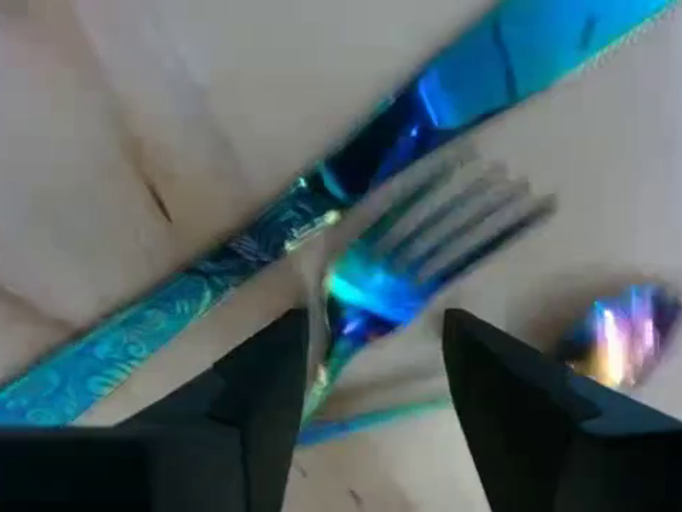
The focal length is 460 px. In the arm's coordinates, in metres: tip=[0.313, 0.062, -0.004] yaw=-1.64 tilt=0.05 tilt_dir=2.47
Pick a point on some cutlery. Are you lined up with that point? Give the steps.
Cutlery: at (391, 270)
Where the gripper would land: (390, 336)
Error right in the image ≈ -0.001 m
Error up in the image ≈ 0.017 m
Image right, in the arm's axes = (cos(yaw), sin(yaw)) = (cos(-1.64), sin(-1.64)) = (-0.069, -0.998)
Image up, in the arm's axes = (-sin(yaw), cos(yaw)) = (0.998, -0.069)
Move = error right × image right + error up × image up = -0.001 × (-0.069, -0.998) + 0.017 × (0.998, -0.069) = (0.017, 0.000) m
New position = tip + move = (0.313, 0.062) + (0.017, 0.000) = (0.330, 0.062) m
Length of the move = √(0.017² + 0.000²) = 0.017 m
Lined up (within 0.02 m)? 0.017 < 0.02, so yes
